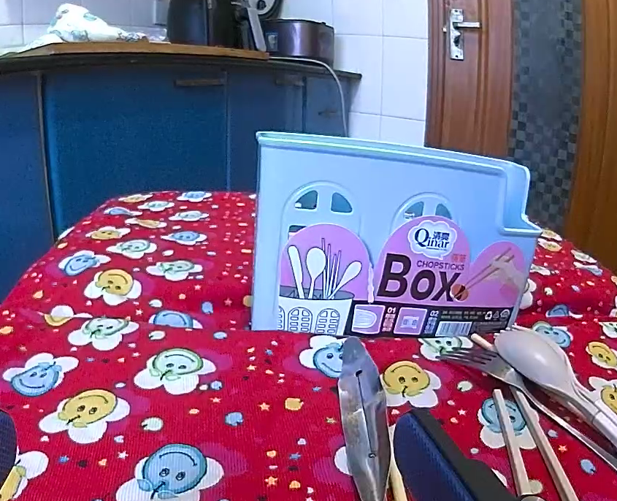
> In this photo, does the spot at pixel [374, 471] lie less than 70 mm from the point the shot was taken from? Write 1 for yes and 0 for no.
0
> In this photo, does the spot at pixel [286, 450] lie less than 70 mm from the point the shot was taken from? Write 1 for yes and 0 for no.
0
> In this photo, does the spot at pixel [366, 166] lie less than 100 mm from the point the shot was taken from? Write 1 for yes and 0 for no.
0
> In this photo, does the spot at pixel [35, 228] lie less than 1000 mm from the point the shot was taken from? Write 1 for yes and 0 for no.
1
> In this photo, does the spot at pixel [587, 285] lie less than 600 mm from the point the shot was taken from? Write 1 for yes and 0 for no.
1
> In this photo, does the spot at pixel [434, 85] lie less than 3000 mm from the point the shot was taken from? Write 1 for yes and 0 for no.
1
